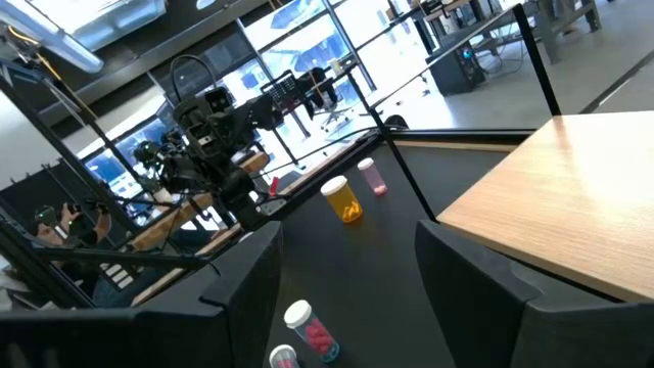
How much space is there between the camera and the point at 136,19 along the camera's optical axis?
10.650 feet

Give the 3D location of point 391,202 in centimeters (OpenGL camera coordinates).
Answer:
(10.2, -3.0, -51.1)

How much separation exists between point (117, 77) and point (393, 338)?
3.991m

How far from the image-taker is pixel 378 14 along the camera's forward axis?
3.495 meters

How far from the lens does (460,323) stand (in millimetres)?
81

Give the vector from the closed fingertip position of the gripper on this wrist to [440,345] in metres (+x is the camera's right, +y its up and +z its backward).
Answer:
(0.082, -0.111, -0.156)

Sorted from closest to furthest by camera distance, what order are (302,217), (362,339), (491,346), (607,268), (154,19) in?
(491,346) → (607,268) → (362,339) → (302,217) → (154,19)

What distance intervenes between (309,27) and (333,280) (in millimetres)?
3573

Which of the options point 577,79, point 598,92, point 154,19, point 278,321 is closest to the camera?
point 278,321

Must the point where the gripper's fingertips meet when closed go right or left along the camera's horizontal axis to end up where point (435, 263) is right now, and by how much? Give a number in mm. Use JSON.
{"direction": "right", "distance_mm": 20}

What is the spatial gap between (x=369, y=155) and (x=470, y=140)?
27.8cm

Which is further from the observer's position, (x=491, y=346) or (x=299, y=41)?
(x=299, y=41)

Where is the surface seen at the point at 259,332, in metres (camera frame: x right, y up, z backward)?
(-0.016, -0.037, -0.082)

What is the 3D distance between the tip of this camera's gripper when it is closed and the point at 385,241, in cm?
33.2

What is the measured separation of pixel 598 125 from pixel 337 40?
3.568 meters

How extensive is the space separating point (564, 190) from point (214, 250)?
0.723 m

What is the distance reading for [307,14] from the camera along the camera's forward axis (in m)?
3.463

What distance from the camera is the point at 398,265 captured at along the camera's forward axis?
0.377m

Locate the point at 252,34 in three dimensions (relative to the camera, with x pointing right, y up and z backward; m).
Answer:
(-0.756, 1.561, -3.473)

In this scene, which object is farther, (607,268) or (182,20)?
(182,20)

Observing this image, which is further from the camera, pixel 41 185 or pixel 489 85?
pixel 489 85

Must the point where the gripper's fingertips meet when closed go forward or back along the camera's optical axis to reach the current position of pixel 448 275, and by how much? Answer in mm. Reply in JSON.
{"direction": "back", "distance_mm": 24}

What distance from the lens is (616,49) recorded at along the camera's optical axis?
2.378 m

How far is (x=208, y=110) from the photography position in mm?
569

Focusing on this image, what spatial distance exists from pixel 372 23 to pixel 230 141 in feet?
11.333

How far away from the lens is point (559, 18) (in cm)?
283.8

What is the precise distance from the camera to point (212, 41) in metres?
3.424
